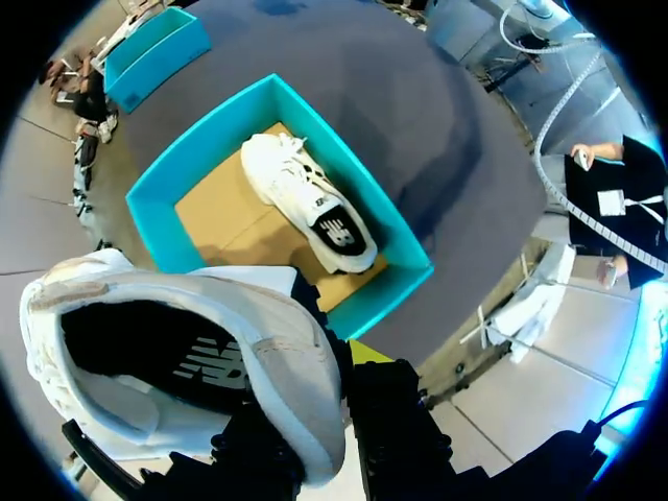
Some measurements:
> To head to the teal box at x=269, y=101, should the black insole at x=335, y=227 move down or up in the image?
Up.
> Is the white shoe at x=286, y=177 too wide to fit between the fingers when they open to 10cm? Answer yes or no.
No.
> In image coordinates, must the white shoe move up or down to reach the teal box at x=269, y=101?
Up.
